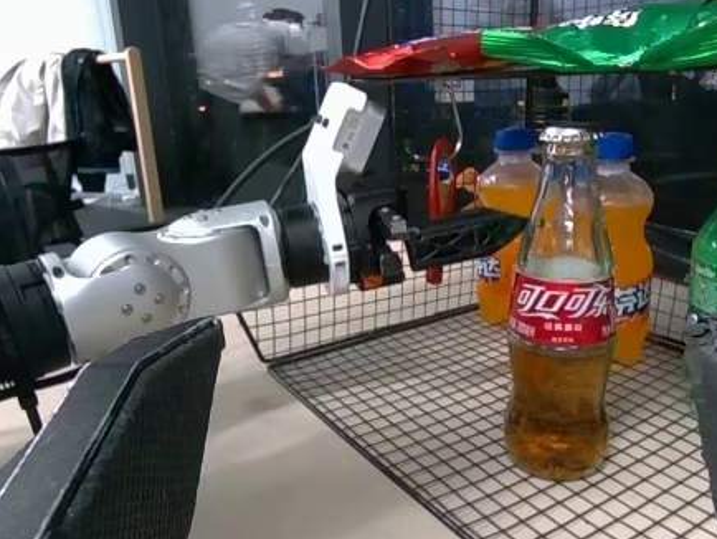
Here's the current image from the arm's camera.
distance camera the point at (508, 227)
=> 40.0 centimeters
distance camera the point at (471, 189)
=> 59.8 centimeters
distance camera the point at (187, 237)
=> 34.2 centimeters
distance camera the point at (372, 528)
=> 31.3 centimeters
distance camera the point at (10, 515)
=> 6.0 centimeters
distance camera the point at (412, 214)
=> 38.4 centimeters
